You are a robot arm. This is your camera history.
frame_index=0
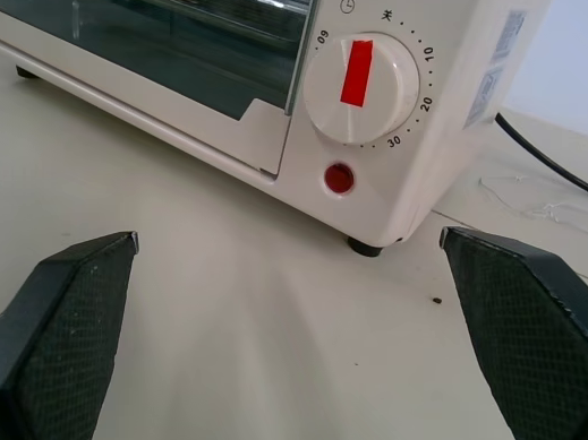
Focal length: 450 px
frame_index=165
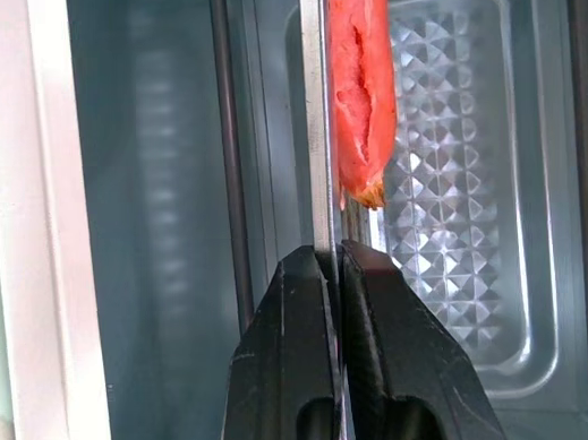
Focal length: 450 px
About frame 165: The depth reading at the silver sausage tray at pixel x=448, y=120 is 28.2 centimeters.
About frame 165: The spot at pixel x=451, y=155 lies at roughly 28.3 centimeters from the camera.
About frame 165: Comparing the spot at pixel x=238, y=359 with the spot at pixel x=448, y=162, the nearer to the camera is the spot at pixel x=238, y=359.
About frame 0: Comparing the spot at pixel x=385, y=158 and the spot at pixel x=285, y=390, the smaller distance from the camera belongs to the spot at pixel x=285, y=390.
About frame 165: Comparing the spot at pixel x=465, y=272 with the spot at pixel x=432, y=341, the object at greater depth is the spot at pixel x=465, y=272.
